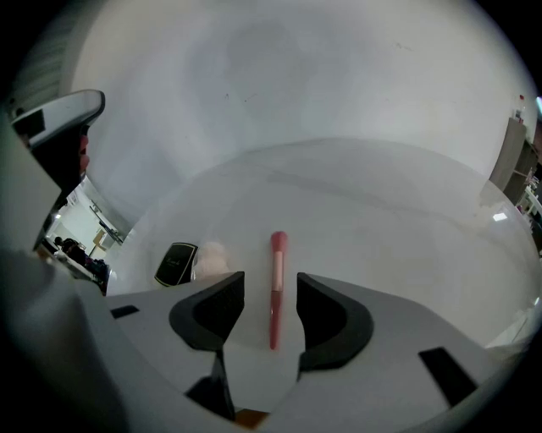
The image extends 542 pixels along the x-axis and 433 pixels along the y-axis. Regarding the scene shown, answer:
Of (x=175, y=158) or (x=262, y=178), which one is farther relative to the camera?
(x=175, y=158)

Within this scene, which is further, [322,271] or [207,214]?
[207,214]

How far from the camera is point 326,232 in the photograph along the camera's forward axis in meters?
0.184

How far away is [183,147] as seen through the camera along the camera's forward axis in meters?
0.458

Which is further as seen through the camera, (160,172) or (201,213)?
(160,172)

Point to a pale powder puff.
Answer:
(212, 258)

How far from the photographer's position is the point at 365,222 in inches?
6.80

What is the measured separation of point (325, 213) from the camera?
205 millimetres

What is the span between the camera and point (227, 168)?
409 millimetres

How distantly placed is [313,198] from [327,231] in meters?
0.074

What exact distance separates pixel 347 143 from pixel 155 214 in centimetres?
69.6

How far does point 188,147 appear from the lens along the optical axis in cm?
45.6

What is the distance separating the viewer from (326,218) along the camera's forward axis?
7.80 inches

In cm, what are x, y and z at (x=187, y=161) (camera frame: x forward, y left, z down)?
(50.6, 39.2, -24.4)

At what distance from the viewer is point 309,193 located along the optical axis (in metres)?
0.243

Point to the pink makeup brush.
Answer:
(276, 296)

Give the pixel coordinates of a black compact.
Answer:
[176, 263]

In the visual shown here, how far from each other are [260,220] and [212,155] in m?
0.414

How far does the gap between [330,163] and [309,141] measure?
14.9cm

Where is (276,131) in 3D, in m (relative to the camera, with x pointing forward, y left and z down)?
(0.379, -0.014, -0.271)
